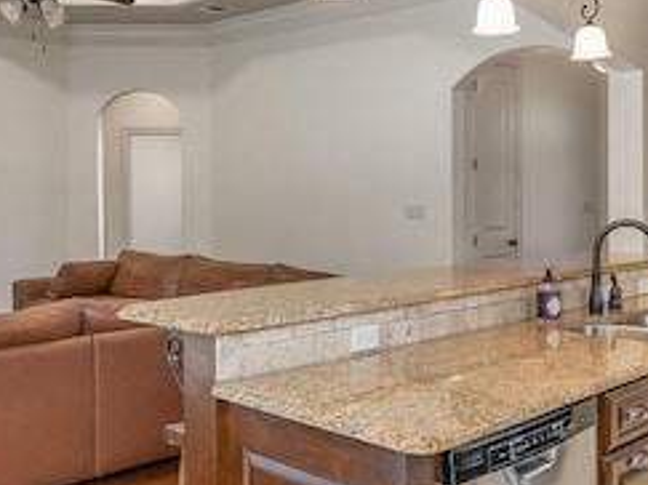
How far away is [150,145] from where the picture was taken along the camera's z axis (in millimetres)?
9387

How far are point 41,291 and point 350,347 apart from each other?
207 inches

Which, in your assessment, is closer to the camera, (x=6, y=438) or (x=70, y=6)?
(x=6, y=438)

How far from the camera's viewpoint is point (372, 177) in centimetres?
693

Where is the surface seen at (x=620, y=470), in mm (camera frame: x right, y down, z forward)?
(761, 581, 2149)

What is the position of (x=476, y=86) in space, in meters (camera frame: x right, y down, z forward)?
(1.25, -1.28, 6.76)

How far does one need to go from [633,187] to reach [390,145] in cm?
217

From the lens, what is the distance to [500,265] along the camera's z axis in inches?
133

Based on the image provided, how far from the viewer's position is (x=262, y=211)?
777cm

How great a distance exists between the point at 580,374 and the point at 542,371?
93 mm

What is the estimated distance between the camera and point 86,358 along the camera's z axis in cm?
389

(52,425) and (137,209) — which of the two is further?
(137,209)

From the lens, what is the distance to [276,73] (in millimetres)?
7569

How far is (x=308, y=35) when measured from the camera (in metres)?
7.29

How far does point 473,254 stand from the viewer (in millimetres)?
6744

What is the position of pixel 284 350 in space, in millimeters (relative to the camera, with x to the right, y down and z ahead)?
(-99, 272, 2156)

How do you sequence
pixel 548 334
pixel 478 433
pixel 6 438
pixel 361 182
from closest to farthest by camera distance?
1. pixel 478 433
2. pixel 548 334
3. pixel 6 438
4. pixel 361 182

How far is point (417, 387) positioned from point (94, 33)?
7.00m

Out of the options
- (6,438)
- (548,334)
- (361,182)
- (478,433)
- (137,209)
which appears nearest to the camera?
(478,433)

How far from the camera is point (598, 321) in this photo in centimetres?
311

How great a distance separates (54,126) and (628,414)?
280 inches

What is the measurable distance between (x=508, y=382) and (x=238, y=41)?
20.9 ft
